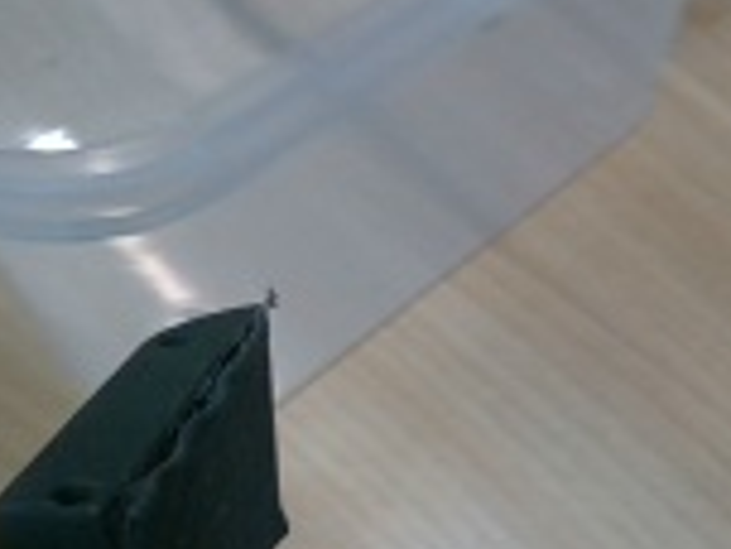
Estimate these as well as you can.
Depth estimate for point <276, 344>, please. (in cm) ~25 cm.
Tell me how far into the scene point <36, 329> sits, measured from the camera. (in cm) ~25 cm.
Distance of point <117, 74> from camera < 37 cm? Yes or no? Yes.
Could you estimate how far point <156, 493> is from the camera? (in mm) ~74 mm.
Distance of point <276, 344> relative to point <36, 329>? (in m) ~0.05 m.
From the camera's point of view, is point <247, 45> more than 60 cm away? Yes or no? No.
